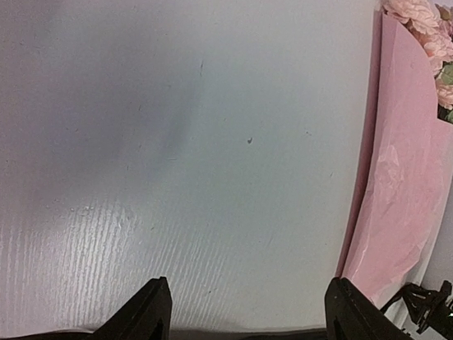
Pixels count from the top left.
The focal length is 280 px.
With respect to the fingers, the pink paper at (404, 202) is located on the right.
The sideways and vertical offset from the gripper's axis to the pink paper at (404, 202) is 0.197 m right and 0.113 m down.
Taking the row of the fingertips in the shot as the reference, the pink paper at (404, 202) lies above it.
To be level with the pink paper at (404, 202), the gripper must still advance 0.201 m.
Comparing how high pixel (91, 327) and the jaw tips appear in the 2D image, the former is lower.
